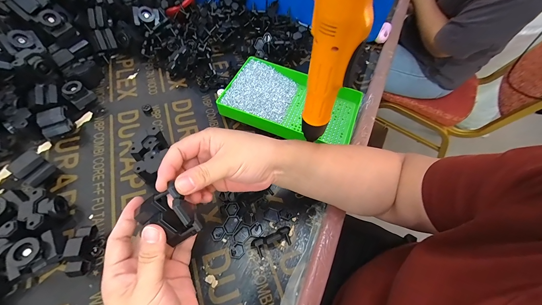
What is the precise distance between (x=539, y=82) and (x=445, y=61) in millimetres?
294

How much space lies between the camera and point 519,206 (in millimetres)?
194

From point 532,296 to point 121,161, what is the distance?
1.629 feet

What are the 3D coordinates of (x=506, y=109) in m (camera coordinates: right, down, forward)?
(0.827, -0.150, 0.830)

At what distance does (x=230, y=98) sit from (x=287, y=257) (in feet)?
0.93

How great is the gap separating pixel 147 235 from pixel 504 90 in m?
1.23

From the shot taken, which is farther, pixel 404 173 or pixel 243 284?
pixel 404 173

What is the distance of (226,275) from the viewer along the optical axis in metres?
0.32

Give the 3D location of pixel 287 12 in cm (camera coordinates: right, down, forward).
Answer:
(4.1, -35.4, 59.8)

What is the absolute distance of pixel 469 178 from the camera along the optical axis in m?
0.25

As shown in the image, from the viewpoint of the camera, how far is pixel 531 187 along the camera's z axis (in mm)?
191

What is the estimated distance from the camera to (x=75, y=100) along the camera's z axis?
424 millimetres

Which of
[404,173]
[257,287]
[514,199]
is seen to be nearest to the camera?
[514,199]

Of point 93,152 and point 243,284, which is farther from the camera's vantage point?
point 93,152

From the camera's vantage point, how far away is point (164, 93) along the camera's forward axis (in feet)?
1.58

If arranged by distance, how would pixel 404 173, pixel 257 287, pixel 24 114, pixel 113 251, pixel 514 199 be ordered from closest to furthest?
1. pixel 514 199
2. pixel 113 251
3. pixel 257 287
4. pixel 404 173
5. pixel 24 114

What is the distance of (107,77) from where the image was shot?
495 mm

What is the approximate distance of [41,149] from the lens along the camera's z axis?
1.304ft

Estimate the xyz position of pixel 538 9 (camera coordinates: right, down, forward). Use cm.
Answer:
(65.2, -34.8, 57.5)

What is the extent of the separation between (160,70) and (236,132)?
360 mm

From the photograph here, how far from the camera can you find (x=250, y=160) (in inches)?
9.69

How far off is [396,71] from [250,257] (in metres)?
0.89
